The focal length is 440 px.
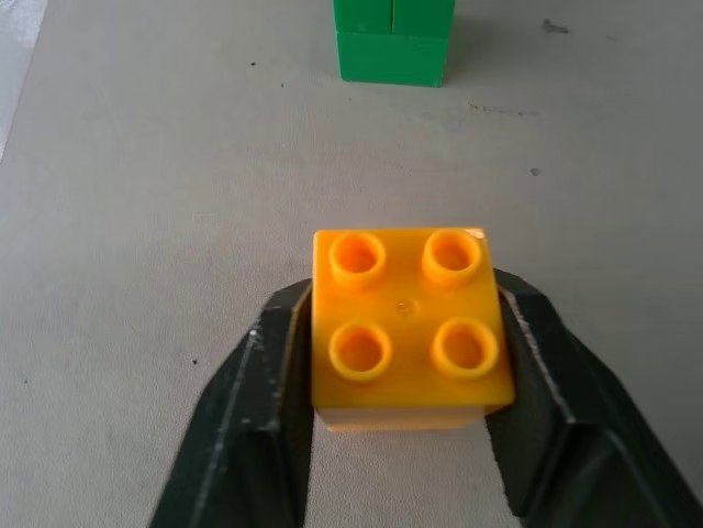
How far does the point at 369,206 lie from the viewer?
0.419ft

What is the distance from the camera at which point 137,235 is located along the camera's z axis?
0.130 meters

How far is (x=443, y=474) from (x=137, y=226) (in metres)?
0.110

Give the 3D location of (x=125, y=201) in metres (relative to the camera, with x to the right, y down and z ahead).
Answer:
(-0.071, -0.020, 0.135)

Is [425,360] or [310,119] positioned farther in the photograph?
[310,119]

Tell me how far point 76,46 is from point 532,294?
17.8 centimetres

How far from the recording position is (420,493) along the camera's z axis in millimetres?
95

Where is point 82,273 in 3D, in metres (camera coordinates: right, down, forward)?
(-0.080, 0.002, 0.128)

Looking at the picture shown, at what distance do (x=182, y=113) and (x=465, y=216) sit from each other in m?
0.098

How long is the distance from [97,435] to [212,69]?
0.120 meters

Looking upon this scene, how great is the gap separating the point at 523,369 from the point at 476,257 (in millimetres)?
21

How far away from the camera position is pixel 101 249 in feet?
0.426

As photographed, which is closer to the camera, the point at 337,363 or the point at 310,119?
the point at 337,363

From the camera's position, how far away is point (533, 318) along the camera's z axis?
0.073m

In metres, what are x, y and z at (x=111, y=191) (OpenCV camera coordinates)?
(-0.076, -0.023, 0.136)

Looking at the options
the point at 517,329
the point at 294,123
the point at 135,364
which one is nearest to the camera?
the point at 517,329

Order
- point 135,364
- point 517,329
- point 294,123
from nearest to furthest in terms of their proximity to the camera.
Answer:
point 517,329 < point 135,364 < point 294,123

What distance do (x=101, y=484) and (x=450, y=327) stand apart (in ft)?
0.321

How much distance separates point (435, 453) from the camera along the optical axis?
96 mm

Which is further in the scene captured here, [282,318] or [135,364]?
[135,364]

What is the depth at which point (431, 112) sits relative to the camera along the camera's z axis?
136 millimetres

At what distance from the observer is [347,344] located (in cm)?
7.6

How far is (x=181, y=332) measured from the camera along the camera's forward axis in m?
0.119
